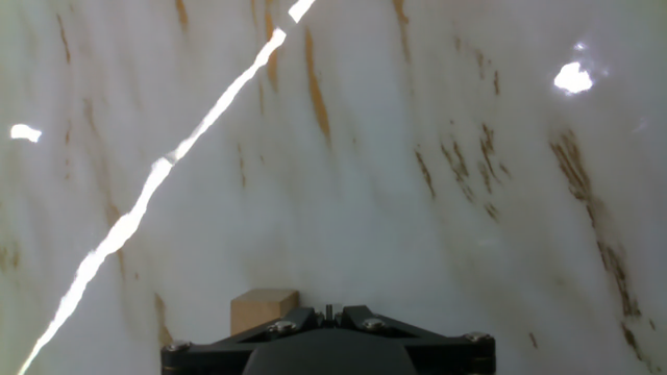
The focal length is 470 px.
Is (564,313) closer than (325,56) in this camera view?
Yes

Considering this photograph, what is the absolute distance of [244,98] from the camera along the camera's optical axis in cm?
30.1

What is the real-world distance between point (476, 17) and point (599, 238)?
138 millimetres

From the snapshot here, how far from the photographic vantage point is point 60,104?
335mm

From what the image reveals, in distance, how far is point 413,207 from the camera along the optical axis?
0.272 meters

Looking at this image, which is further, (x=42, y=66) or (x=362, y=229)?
(x=42, y=66)

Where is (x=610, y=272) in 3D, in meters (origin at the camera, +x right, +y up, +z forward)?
(0.143, -0.046, 0.247)

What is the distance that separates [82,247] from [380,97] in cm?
22.6

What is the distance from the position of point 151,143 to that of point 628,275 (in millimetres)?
294

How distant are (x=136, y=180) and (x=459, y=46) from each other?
22.4cm

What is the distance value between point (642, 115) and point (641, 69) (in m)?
0.024

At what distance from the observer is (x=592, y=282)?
0.248 meters

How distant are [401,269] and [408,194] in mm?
44

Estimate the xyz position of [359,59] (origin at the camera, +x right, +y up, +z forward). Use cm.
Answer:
(1.4, 7.5, 28.5)

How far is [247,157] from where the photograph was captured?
29.9cm

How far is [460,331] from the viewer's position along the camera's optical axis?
0.263m

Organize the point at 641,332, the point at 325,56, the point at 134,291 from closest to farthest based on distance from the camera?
the point at 641,332 < the point at 325,56 < the point at 134,291

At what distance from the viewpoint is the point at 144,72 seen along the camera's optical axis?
1.050 ft

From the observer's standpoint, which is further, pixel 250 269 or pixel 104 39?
pixel 104 39

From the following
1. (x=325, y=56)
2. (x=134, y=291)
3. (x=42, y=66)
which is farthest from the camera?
(x=42, y=66)

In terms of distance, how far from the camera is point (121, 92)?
1.061 feet

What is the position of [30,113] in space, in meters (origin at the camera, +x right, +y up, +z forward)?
(-0.220, 0.051, 0.341)

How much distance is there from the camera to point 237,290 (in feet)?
0.968
